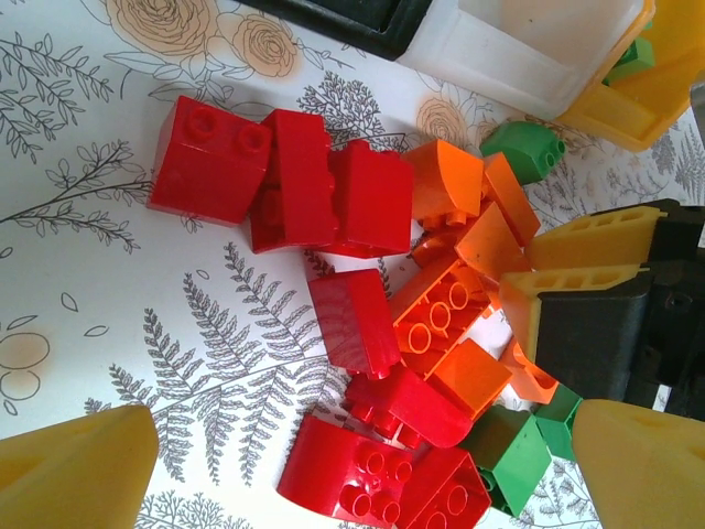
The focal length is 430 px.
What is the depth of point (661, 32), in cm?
30.9
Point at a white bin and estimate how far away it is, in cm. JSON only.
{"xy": [530, 54], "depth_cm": 21.8}
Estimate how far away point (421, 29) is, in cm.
17.9
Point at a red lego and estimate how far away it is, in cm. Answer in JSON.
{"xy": [212, 160], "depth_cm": 13.8}
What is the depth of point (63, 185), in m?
0.137
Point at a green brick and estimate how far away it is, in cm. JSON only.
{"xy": [505, 443], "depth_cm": 20.7}
